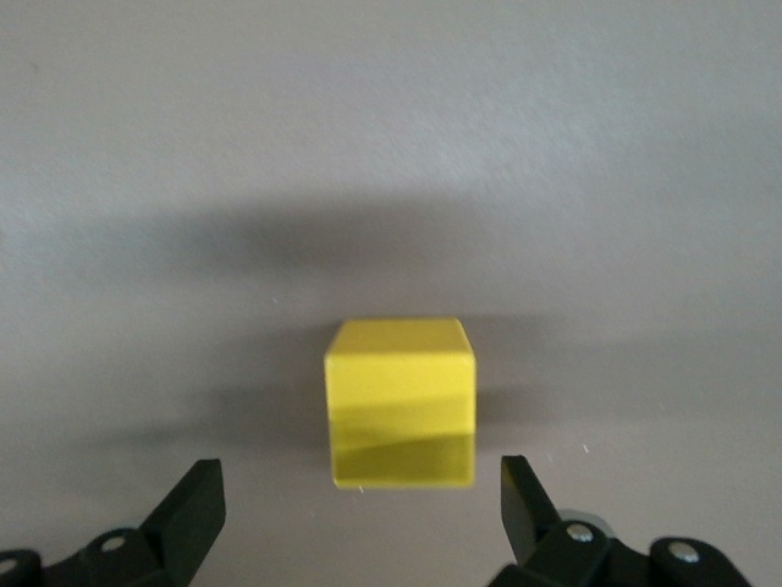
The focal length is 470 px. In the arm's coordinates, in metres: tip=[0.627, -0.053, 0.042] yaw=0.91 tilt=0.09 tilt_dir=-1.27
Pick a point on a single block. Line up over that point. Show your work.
Single block: at (401, 401)
Going straight down, the gripper lands at: (365, 455)
Error right in the picture: about 0.013 m
Error up in the picture: about 0.020 m
Picture right, in the arm's axes = (cos(yaw), sin(yaw)) = (cos(0.91), sin(0.91)) = (0.614, 0.790)
Picture up, in the arm's axes = (-sin(yaw), cos(yaw)) = (-0.790, 0.614)
Move = error right * picture right + error up * picture up = 0.013 * (0.614, 0.790) + 0.020 * (-0.790, 0.614) = (-0.008, 0.023) m
New position = tip + move = (0.627, -0.053) + (-0.008, 0.023) = (0.619, -0.030) m
Length of the move = sqrt((-0.008)^2 + 0.023^2) = 0.024 m
Lined up already (within 0.02 m)? 0.024 >= 0.02, so no
